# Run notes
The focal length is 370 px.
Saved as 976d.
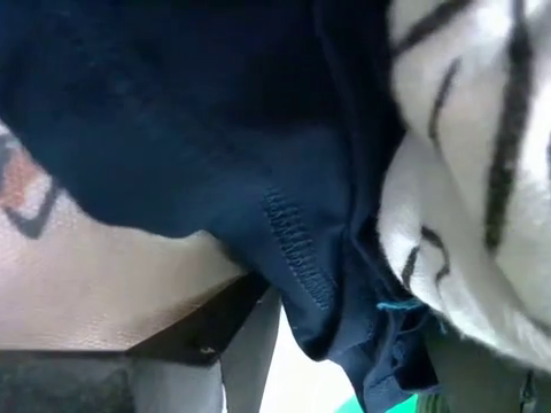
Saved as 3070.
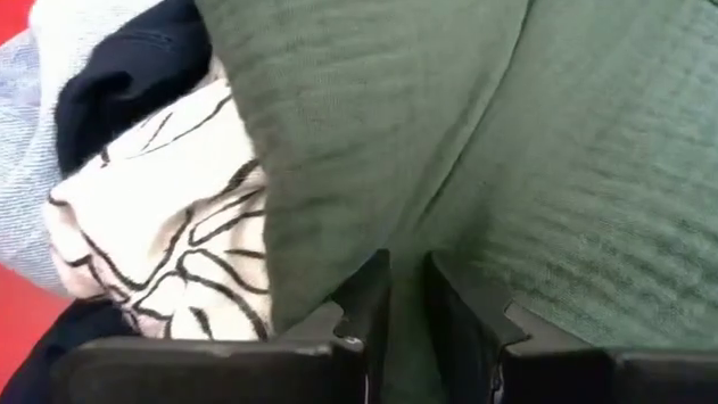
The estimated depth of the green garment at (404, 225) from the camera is eleven centimetres.
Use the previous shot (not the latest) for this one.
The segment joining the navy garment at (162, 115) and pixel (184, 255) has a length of three centimetres.
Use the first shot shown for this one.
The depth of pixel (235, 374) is six centimetres.
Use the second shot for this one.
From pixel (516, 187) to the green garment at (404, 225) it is four centimetres.
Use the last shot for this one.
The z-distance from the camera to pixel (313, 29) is eleven centimetres.
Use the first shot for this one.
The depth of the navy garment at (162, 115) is seven centimetres.
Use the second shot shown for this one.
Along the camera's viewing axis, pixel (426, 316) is ten centimetres out.
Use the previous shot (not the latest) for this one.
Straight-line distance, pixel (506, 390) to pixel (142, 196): eight centimetres.
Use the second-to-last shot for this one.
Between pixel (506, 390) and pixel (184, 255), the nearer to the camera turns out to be pixel (506, 390).
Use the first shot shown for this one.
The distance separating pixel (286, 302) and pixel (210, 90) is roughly five centimetres.
